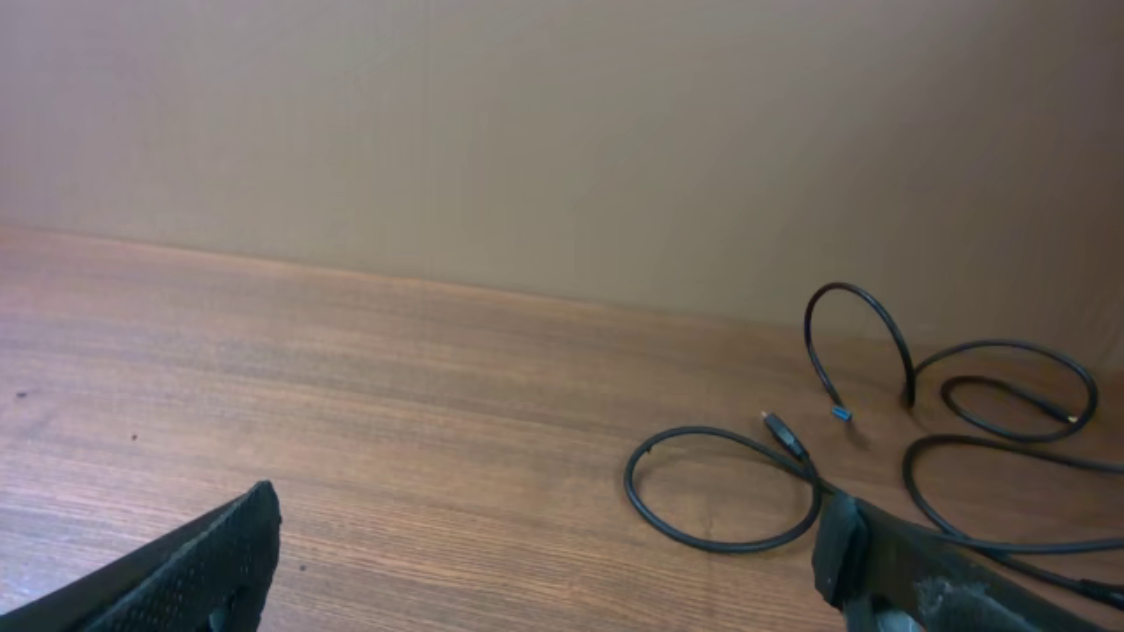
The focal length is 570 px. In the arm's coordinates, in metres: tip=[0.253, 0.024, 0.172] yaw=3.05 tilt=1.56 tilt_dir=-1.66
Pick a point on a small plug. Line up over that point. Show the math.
Small plug: pixel (785, 438)
Spot straight below the gripper: below the picture
Offset right in the picture ≈ 0.183 m
Offset up in the picture ≈ 0.270 m
Picture right, in the arm's axes = (cos(yaw), sin(yaw)) = (cos(3.05), sin(3.05)) = (-0.996, 0.091)
Picture up, in the arm's axes = (-sin(yaw), cos(yaw)) = (-0.091, -0.996)
Move = offset right × picture right + offset up × picture up = 0.183 × (-0.996, 0.091) + 0.270 × (-0.091, -0.996) = (-0.207, -0.252) m
Target = tip + move = (0.253, 0.024) + (-0.207, -0.252) = (0.046, -0.228) m
Length of the move = √((-0.207)² + (-0.252)²) = 0.326 m
Lined up already (within 0.02 m)? 0.326 ≥ 0.02, so no
